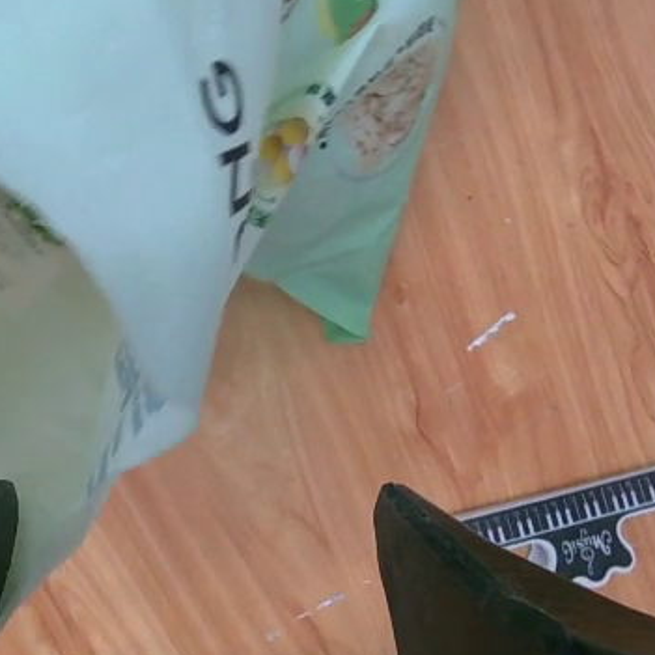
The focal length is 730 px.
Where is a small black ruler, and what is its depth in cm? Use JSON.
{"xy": [594, 521], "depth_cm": 34.0}
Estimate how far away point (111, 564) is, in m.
0.315
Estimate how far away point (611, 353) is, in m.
0.334
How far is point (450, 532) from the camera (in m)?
0.115
